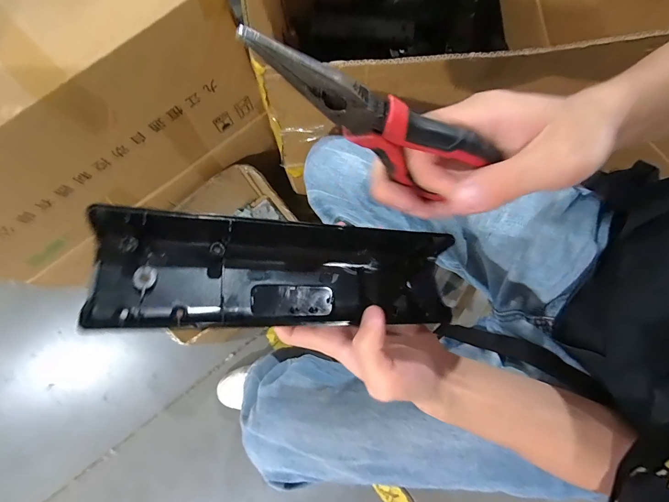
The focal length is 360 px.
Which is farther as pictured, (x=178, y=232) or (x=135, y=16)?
(x=135, y=16)

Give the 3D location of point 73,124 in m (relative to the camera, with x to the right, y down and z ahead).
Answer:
(-0.337, -0.163, 0.463)

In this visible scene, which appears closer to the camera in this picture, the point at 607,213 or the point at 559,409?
the point at 559,409

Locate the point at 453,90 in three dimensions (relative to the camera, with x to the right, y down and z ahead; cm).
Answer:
(15.7, -21.0, 47.1)

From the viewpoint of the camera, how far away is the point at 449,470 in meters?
0.36

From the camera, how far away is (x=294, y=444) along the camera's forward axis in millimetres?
361

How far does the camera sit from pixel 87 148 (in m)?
0.51

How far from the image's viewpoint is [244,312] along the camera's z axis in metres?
0.24

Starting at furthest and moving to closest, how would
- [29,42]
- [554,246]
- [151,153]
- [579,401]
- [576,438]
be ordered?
[151,153] > [29,42] > [554,246] > [579,401] > [576,438]

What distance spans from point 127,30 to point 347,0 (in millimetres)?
680

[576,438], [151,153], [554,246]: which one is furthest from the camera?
[151,153]

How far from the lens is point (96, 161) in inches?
20.97

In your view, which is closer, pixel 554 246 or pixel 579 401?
pixel 579 401

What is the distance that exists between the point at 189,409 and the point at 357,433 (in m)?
0.67

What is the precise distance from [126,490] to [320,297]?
85.2cm

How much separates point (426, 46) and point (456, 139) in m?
0.82

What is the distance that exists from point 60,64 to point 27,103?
0.195 ft

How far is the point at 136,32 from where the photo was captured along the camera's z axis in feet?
1.42

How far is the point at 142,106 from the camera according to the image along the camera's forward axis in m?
0.52

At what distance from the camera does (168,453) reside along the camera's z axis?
82.9 cm

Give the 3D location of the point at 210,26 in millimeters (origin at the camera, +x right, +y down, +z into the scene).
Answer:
(-165, -297, 476)

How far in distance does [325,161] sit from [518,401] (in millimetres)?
336

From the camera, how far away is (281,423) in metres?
0.37
